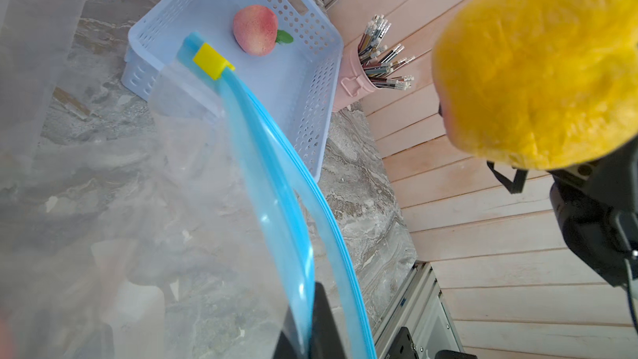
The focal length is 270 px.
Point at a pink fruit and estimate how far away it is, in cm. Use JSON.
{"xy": [256, 21], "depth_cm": 41.2}
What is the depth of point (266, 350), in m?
0.312
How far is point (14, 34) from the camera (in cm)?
24.1
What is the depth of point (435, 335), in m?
0.586
